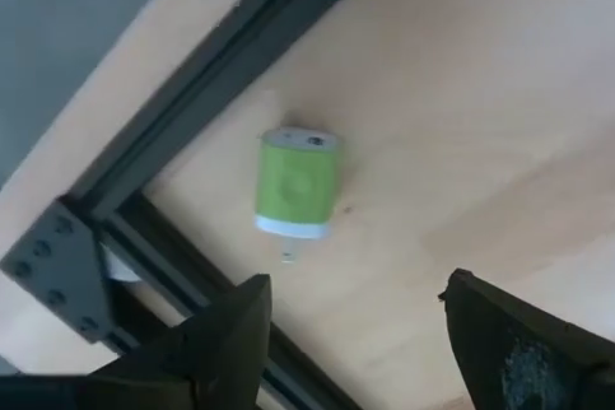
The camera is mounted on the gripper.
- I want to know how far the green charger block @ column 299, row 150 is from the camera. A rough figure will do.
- ~15 centimeters
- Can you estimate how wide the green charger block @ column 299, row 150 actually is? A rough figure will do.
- ~3 centimeters
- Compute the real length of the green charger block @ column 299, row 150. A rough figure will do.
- ~4 centimeters
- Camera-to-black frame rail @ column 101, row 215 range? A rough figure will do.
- ~20 centimeters
